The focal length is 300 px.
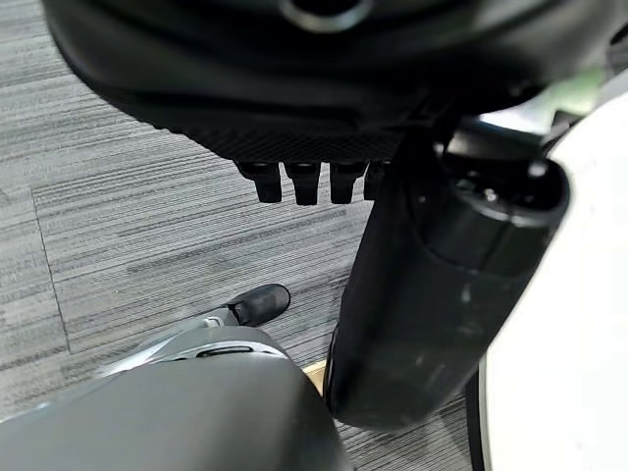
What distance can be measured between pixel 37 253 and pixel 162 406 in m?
0.70

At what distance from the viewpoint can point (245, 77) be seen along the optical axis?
0.155 ft

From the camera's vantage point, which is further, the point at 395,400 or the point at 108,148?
the point at 108,148

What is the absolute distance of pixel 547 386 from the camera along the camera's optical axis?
0.26 metres

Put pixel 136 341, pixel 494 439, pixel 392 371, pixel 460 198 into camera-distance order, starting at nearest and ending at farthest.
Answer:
pixel 460 198 < pixel 392 371 < pixel 494 439 < pixel 136 341

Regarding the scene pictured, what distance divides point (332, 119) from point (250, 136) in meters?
0.02

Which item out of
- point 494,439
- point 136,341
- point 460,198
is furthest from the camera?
point 136,341

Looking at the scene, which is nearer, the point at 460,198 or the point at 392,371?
the point at 460,198

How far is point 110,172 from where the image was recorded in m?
0.59

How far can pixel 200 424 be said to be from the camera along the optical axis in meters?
0.06

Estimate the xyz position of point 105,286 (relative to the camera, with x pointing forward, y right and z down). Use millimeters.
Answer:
(558, -417, 72)

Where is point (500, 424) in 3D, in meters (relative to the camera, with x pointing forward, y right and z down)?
(0.251, 0.146, 0.149)

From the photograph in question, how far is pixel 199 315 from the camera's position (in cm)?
53.8

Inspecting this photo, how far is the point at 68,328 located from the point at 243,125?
2.235ft

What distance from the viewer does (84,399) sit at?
7.0 cm

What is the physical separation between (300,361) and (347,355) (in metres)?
0.56

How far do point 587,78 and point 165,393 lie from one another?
0.10m

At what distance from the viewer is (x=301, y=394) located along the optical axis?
0.09m

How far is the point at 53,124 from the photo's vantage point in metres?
0.59

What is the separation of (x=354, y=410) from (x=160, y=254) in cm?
60.6

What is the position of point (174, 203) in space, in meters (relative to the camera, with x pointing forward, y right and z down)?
(0.603, -0.311, -0.089)

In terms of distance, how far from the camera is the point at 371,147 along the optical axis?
73mm

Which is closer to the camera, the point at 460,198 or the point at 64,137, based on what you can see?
the point at 460,198
